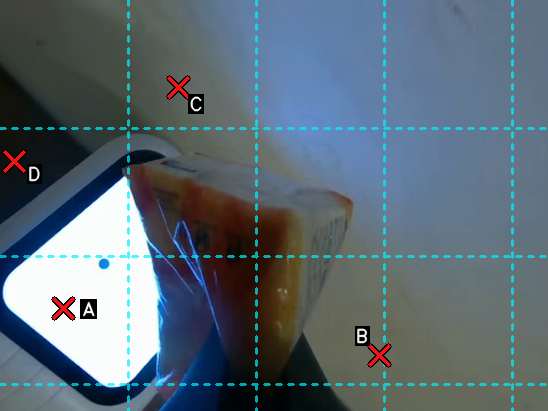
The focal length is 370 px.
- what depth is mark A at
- 5.1 in
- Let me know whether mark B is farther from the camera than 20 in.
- no
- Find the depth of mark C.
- 7.2 in
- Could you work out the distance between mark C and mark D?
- 3.9 in
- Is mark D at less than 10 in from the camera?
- yes
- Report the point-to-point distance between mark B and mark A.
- 9.4 in
